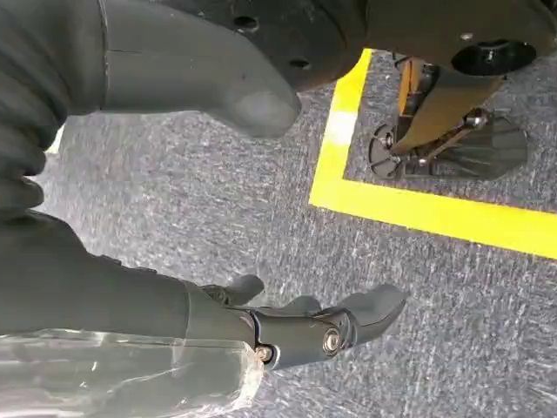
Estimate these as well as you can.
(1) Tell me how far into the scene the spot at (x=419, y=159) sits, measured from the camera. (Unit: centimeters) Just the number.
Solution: 53.5
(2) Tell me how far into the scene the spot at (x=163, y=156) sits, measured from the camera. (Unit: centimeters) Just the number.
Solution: 94.6
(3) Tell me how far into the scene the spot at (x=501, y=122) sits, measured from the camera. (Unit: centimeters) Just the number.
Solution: 50.5
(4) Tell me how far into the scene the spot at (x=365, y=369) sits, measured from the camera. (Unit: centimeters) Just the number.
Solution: 59.6
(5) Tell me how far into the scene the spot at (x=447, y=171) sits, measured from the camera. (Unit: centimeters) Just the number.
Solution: 54.5
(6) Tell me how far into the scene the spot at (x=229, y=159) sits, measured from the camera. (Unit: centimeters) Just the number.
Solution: 81.9
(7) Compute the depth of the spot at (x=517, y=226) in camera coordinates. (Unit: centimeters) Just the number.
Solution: 49.1
